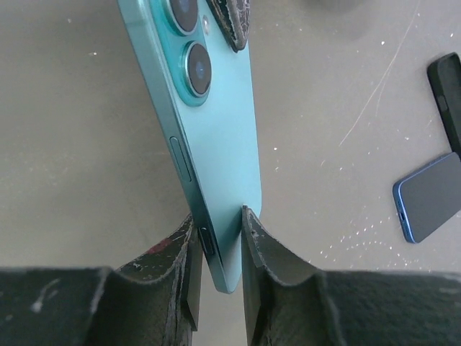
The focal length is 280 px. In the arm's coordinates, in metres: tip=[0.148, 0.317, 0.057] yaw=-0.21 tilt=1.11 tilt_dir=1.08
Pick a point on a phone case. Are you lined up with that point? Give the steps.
Phone case: at (444, 71)
Where the gripper would land if lowered vertically: (223, 213)
Gap right in the image ~ 0.348 m
Gap up in the image ~ 0.198 m
Image right, in the arm's axes = (cos(yaw), sin(yaw)) = (cos(-0.21), sin(-0.21)) = (0.978, -0.208)
Image up, in the arm's axes = (-sin(yaw), cos(yaw)) = (0.208, 0.978)
Move = gap right * image right + gap up * image up = 0.348 * (0.978, -0.208) + 0.198 * (0.208, 0.978) = (0.382, 0.121) m
Goal = tip + move = (0.148, 0.317) + (0.382, 0.121) = (0.530, 0.438) m
Length of the move = sqrt(0.382**2 + 0.121**2) = 0.401 m
Lined up (within 0.02 m)? 0.401 >= 0.02, so no
